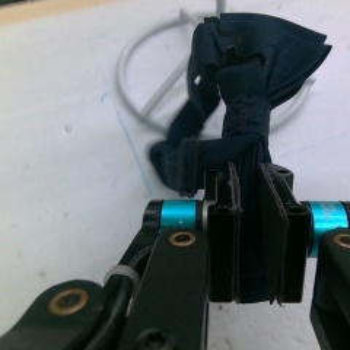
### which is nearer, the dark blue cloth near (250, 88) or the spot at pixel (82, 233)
the dark blue cloth near (250, 88)

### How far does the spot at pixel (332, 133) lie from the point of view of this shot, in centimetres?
around 18.8cm

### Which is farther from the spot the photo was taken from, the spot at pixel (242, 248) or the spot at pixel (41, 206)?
the spot at pixel (41, 206)

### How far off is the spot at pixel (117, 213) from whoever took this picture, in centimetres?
around 16.9cm

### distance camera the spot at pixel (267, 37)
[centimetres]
around 9.6cm

